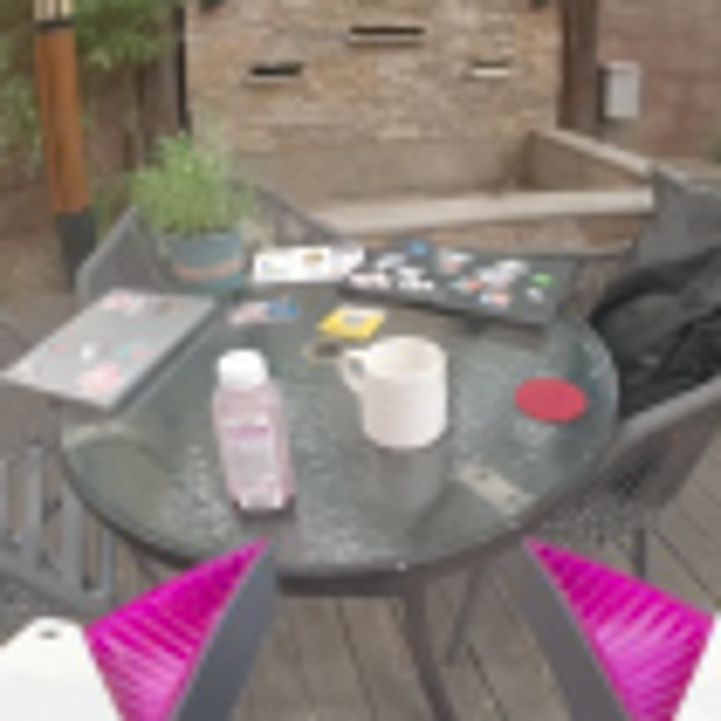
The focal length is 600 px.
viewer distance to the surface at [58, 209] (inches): 99.7
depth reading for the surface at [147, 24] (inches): 104.1
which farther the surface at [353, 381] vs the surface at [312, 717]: surface at [312, 717]
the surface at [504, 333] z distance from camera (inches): 33.8
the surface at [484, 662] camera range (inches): 39.7
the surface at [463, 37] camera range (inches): 135.6
